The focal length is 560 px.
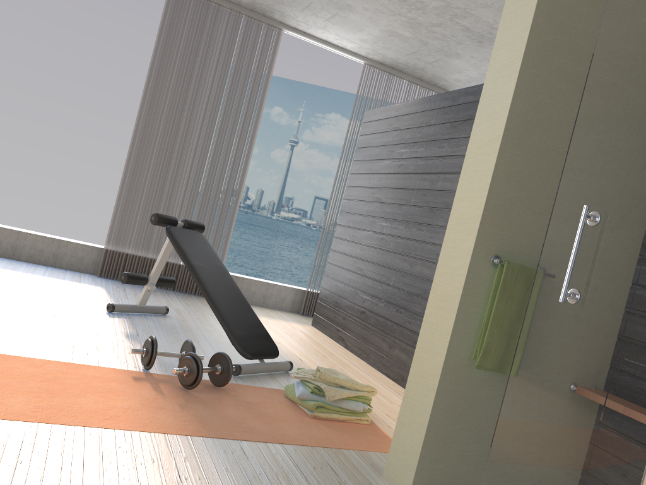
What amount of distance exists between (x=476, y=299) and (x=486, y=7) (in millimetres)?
2764

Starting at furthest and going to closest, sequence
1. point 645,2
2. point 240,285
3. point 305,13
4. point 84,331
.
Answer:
point 240,285 → point 305,13 → point 84,331 → point 645,2

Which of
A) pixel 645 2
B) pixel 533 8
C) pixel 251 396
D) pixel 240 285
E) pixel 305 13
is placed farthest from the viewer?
pixel 240 285

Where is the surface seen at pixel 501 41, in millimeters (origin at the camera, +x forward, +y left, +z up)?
(2248, -716, 807)

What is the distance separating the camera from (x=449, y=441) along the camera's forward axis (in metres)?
2.18

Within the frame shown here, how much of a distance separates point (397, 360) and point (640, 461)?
8.57 feet

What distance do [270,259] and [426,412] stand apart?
109 feet

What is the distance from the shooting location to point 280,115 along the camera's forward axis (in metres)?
35.3

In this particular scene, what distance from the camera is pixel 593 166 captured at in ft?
5.67

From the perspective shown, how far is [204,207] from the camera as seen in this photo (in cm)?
538

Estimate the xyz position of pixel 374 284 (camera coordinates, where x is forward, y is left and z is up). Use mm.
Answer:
(4507, -414, -338)

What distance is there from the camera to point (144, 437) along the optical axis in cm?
206

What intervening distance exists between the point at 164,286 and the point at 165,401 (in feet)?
5.71

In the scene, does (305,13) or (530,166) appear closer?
(530,166)

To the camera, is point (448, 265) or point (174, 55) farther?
point (174, 55)

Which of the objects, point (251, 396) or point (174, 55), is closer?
point (251, 396)

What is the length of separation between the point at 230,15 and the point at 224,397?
12.9 feet

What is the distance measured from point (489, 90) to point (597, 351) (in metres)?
1.14

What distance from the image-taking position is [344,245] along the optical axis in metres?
5.16

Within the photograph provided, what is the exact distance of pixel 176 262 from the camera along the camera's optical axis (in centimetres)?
536

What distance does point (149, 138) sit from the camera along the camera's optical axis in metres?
5.12

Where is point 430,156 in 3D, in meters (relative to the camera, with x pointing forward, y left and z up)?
(4.18, -0.80, 0.64)

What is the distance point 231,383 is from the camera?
296 centimetres
